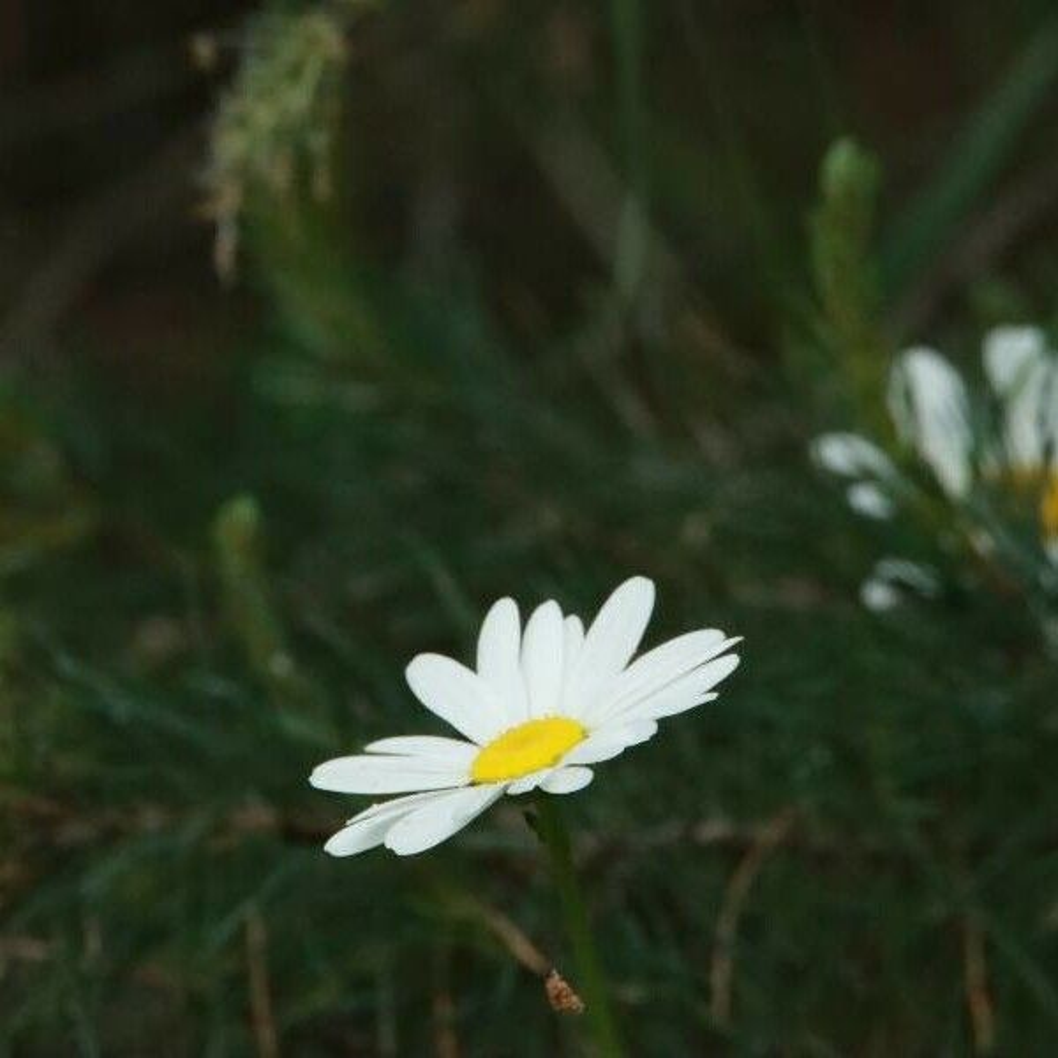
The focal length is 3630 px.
In three-dimensional space, how far apart are the white petal @ 387,774 and the thin twig @ 736,914?
Options: 13 cm | 25 cm
13 cm
What's the range from the camera to the thin twig @ 736,914?
Options: 50 cm | 98 cm | 194 cm | 25 cm
50 cm
Depth comparison between the point at 988,625 and the yellow disc floret @ 526,748: which is farther?
Options: the yellow disc floret @ 526,748 | the point at 988,625
the point at 988,625
